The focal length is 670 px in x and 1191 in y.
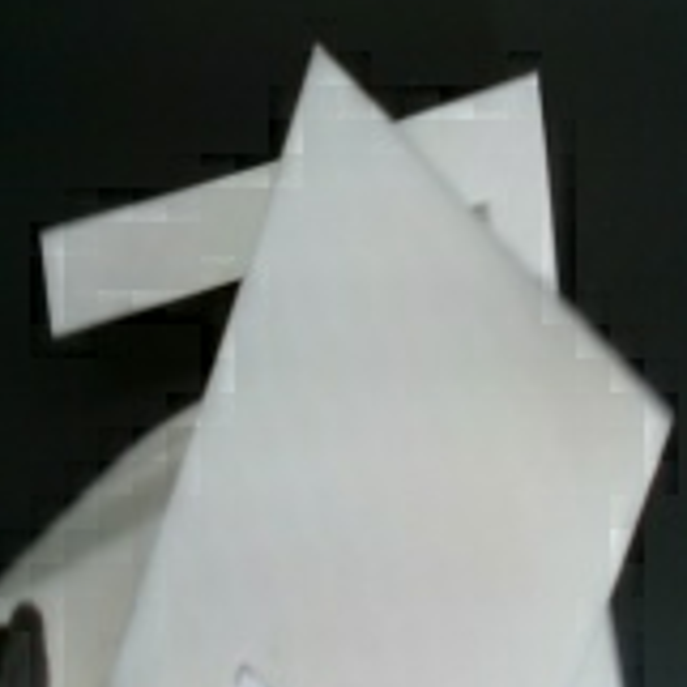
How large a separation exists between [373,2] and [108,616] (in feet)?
0.562

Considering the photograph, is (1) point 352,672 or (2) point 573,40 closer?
(1) point 352,672

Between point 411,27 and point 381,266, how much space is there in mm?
174

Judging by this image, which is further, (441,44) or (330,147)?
(441,44)

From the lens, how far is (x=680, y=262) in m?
0.258

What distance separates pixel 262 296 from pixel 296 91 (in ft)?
0.558

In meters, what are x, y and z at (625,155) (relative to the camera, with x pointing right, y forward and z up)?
(0.107, 0.256, 0.040)

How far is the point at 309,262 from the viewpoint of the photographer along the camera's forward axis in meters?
0.093

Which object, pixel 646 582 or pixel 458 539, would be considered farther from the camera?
pixel 646 582

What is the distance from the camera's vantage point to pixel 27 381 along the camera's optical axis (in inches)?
10.29

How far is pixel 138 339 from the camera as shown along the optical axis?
260 mm

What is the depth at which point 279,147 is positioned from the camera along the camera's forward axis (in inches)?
10.09

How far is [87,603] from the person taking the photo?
0.127m

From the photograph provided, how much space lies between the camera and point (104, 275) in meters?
0.229

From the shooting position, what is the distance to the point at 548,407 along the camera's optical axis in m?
0.093

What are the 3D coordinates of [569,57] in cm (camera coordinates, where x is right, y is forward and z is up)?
(8.5, 25.4, 6.1)

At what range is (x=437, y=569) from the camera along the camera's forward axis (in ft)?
0.309

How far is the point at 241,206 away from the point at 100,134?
0.221 feet

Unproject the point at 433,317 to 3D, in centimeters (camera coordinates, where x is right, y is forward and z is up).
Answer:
(1.2, 9.3, 0.2)

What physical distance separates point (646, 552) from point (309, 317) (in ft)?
0.705
